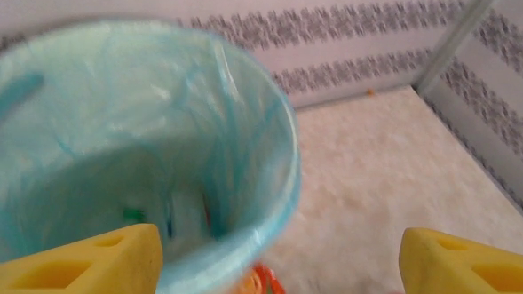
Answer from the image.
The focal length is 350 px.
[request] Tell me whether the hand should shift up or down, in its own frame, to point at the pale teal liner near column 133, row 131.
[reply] down
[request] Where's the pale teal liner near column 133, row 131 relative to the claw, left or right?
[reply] left
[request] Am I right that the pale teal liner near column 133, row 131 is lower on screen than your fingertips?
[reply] no
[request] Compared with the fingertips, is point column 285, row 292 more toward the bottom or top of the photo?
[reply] bottom
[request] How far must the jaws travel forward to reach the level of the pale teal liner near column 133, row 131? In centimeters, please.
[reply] about 32 centimeters
